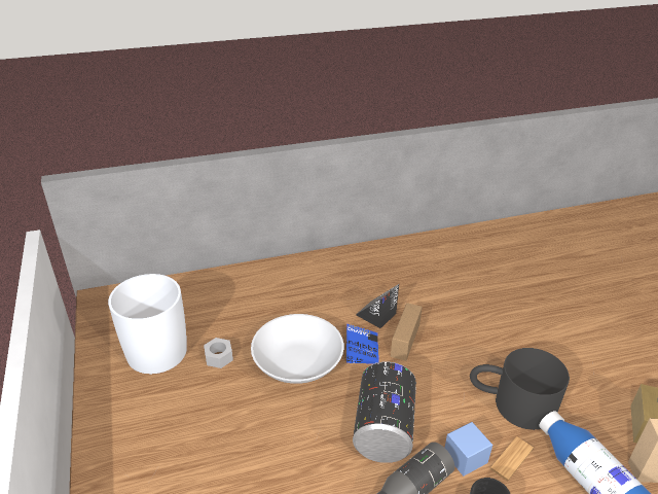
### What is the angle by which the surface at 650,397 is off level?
0°

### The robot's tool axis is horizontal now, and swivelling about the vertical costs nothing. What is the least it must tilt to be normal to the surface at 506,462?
90°

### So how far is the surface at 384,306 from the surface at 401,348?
7.6 centimeters

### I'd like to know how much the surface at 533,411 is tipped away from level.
89°

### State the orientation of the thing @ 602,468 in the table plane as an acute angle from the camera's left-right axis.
63°

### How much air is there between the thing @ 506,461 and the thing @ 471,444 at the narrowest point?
0.7 centimeters

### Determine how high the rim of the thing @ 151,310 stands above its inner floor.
10.5 centimeters

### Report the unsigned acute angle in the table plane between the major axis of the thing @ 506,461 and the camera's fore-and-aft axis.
43°

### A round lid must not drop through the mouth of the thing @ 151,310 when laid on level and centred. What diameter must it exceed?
9.2 centimeters

